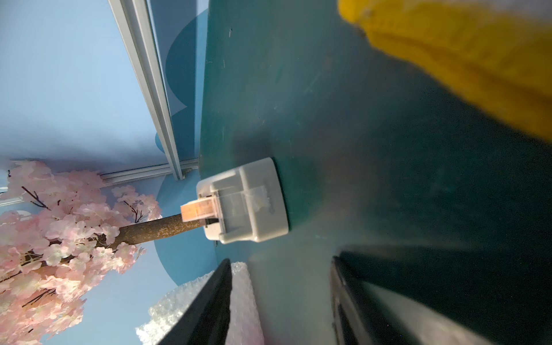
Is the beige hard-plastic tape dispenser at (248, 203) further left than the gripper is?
Yes.

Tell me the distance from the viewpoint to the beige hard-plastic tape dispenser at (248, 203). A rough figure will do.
12 cm.

